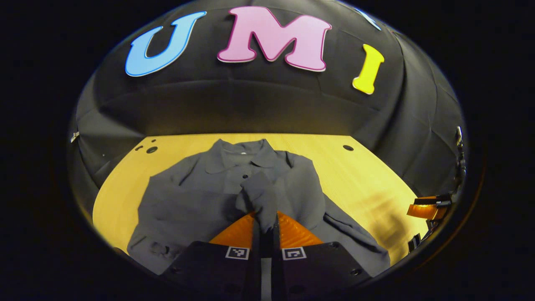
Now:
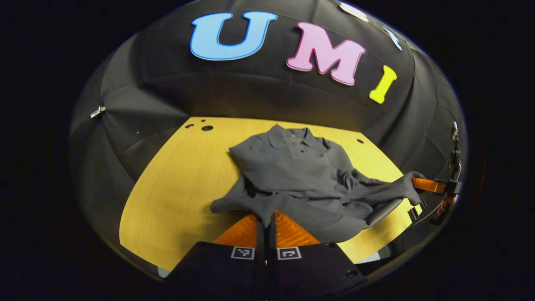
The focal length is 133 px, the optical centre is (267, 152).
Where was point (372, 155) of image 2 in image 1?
[363, 165]
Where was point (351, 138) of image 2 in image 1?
[336, 145]
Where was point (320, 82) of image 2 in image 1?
[274, 74]
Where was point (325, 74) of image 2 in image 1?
[277, 60]
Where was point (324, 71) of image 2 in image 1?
[274, 57]
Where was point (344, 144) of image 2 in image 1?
[321, 155]
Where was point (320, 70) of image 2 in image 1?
[267, 56]
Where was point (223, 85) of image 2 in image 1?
[161, 100]
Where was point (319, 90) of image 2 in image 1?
[276, 86]
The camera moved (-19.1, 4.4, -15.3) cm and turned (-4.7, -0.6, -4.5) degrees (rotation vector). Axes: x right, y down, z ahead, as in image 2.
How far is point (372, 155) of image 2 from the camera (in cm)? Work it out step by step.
Same point in image 1: (363, 165)
Lens distortion: too large to triangulate
Estimated depth ≈ 54.6 cm
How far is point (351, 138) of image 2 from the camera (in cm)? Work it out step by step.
Same point in image 1: (336, 145)
Lens distortion: too large to triangulate
Estimated depth ≈ 66.6 cm
